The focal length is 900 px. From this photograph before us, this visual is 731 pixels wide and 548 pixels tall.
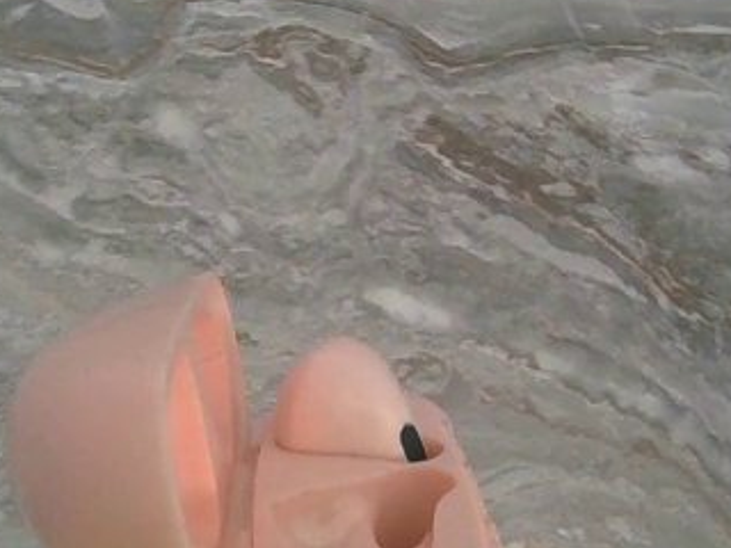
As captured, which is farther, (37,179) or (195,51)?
(195,51)

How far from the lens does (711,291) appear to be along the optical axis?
37.3 centimetres

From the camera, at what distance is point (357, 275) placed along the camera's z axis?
325 mm

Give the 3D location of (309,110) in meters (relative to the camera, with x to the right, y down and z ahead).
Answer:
(-0.022, -0.065, 0.361)

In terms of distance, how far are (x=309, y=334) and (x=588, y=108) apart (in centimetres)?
18.8

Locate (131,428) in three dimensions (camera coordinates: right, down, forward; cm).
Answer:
(-1.7, 1.1, 6.4)

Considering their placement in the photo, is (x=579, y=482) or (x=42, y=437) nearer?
(x=42, y=437)

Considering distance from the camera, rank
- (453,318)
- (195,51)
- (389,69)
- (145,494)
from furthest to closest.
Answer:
(389,69) > (195,51) > (453,318) > (145,494)

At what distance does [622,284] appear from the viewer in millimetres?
360

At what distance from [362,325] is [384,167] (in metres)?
0.07

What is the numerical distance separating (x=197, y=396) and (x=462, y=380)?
0.24 meters

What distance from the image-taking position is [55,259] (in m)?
0.29

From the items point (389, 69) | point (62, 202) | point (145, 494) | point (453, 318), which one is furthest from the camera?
point (389, 69)

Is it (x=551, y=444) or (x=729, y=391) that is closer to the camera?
(x=551, y=444)

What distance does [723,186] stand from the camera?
41.1 centimetres

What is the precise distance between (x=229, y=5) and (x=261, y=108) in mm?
57

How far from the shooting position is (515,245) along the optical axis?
0.35 metres

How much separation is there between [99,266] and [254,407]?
71mm

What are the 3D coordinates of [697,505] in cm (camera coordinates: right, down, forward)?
(11.8, 8.2, 31.5)

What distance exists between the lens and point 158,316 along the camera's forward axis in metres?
0.08

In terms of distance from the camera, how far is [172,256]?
0.31m

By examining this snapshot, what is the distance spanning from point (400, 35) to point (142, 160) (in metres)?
0.14

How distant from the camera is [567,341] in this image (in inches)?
13.27
